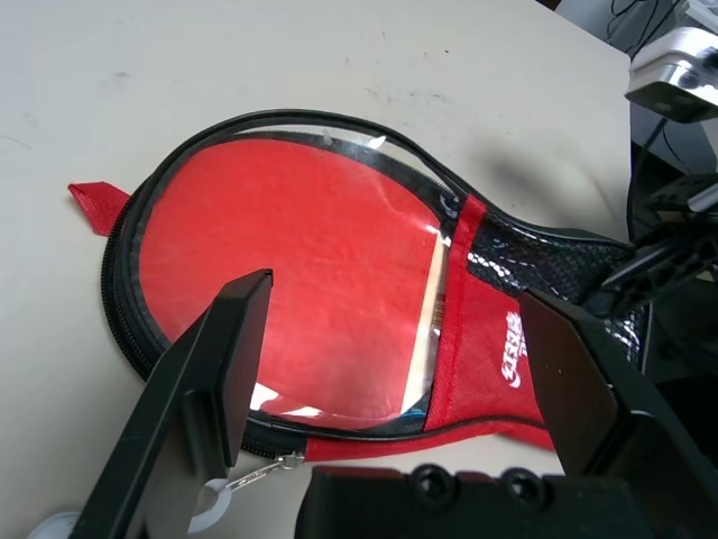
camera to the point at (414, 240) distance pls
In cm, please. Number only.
26.7
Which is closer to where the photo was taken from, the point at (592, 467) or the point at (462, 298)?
point at (592, 467)
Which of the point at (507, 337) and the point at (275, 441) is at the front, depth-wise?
point at (275, 441)
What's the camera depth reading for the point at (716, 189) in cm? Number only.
22.9
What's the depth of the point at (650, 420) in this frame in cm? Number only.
7.6
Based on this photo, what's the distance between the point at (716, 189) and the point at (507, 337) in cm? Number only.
13.1
